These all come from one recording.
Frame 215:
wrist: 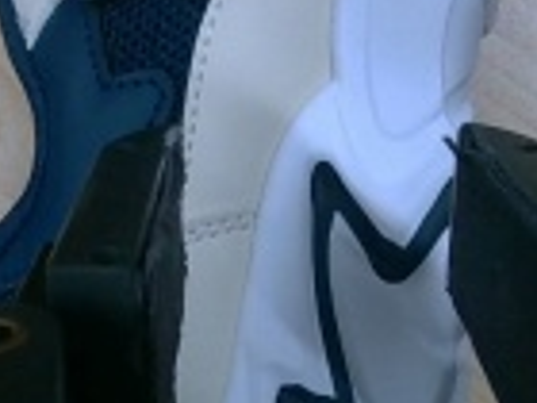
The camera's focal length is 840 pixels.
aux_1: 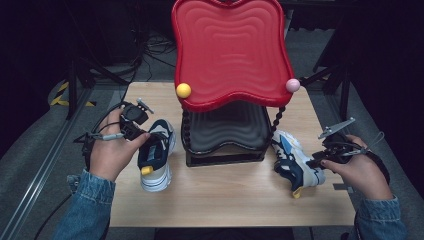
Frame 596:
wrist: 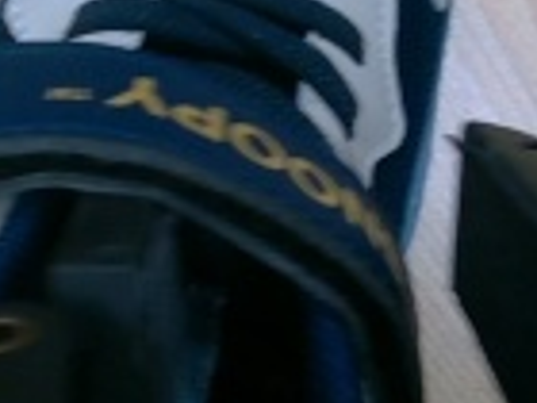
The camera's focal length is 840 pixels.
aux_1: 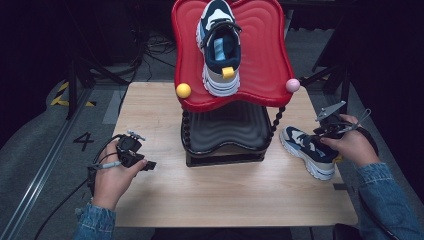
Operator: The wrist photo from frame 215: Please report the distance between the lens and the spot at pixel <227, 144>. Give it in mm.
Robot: 135
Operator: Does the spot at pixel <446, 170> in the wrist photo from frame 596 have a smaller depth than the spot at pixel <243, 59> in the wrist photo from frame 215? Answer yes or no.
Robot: no
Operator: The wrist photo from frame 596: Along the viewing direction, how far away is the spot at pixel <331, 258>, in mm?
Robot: 100
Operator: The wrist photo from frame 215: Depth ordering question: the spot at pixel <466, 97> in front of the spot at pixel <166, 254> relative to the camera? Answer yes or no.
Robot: no
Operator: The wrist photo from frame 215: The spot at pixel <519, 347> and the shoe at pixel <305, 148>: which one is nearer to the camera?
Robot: spot at pixel <519, 347>
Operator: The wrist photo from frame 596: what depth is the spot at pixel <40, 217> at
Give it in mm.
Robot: 90
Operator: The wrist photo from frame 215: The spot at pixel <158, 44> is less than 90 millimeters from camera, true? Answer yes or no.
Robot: no
